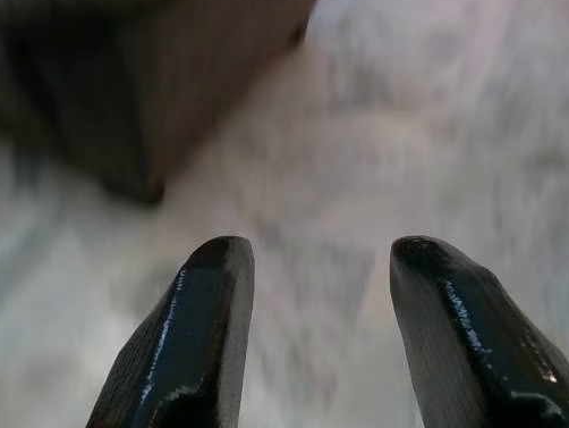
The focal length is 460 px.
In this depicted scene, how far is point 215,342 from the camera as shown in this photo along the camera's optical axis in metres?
0.06

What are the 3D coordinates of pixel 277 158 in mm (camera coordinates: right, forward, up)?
(-17, 1033, 125)

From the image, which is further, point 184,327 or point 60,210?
point 60,210

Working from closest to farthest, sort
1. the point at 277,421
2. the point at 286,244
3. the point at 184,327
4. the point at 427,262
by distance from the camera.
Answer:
1. the point at 184,327
2. the point at 427,262
3. the point at 277,421
4. the point at 286,244

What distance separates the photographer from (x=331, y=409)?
0.71 m

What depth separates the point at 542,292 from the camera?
850 mm

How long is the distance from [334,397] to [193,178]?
52.8 centimetres

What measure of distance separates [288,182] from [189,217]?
8.69 inches

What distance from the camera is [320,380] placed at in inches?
29.18

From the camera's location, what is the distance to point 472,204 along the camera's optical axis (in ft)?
3.14

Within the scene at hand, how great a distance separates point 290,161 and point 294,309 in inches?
14.00

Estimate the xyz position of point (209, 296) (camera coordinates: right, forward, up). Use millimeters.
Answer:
(-11, 69, -12)

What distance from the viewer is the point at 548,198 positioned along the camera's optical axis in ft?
3.20

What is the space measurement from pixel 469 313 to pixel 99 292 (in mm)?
856

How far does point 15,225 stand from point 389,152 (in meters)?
0.80

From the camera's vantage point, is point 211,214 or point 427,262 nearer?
point 427,262

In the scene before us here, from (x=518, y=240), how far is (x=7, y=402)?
3.191 feet

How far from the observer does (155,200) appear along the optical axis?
2.931ft

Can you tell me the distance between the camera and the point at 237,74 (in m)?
0.94

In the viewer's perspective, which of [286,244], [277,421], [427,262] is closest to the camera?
[427,262]

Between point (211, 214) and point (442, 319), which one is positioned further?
point (211, 214)

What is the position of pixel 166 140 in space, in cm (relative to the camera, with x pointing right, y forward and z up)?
(-21.1, 81.8, 13.1)

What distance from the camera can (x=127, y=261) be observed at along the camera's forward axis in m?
0.86
